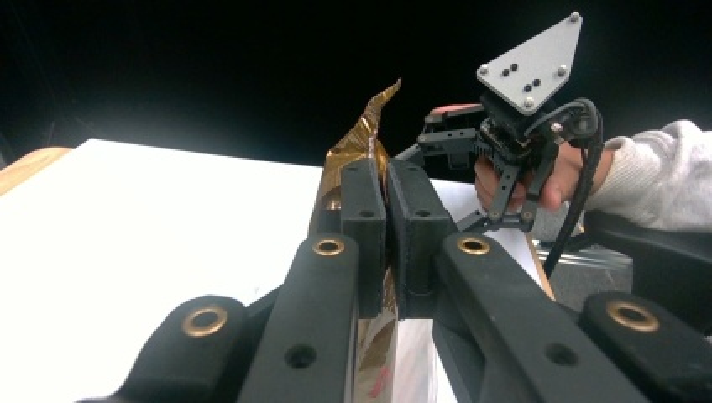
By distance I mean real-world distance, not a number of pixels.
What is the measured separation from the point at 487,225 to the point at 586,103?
10.5cm

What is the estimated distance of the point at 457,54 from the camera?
81.0 centimetres

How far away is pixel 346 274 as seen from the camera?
67 mm

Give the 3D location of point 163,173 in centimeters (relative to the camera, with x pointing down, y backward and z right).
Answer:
(-3.1, -40.5, -21.5)

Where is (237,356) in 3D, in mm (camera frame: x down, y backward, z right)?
(24, -55, -18)

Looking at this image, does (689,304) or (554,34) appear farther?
(689,304)

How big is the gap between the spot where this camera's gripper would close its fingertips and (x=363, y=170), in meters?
0.006

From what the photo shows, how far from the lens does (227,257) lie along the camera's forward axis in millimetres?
318

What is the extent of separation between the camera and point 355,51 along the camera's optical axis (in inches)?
33.34

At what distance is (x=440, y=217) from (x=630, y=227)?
1.269 feet

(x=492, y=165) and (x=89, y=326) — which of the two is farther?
(x=492, y=165)

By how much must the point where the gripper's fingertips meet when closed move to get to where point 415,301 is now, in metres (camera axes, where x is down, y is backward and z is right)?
(0.029, 0.019, 0.010)

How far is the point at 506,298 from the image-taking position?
6.0 cm

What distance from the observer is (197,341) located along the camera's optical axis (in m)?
0.054

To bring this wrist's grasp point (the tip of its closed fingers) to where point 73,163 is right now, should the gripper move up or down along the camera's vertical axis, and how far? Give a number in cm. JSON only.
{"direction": "up", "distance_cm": 3.8}

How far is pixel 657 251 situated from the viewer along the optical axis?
0.347m

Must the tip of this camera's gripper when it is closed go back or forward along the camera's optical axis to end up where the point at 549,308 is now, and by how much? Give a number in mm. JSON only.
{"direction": "back", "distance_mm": 50}

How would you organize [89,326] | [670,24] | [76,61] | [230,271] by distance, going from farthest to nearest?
[76,61]
[670,24]
[230,271]
[89,326]

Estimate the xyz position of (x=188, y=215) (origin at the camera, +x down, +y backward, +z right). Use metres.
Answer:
(0.014, -0.356, -0.164)

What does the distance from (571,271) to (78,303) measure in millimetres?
1543

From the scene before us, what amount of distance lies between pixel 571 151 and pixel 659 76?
0.678 metres

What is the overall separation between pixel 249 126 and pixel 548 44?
3.022 ft

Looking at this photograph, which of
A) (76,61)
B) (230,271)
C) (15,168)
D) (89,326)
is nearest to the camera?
(89,326)

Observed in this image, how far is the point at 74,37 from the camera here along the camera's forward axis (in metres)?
1.024

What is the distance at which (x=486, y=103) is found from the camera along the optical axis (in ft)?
0.940

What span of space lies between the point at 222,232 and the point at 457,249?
1.000 feet

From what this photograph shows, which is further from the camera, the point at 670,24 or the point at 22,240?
the point at 670,24
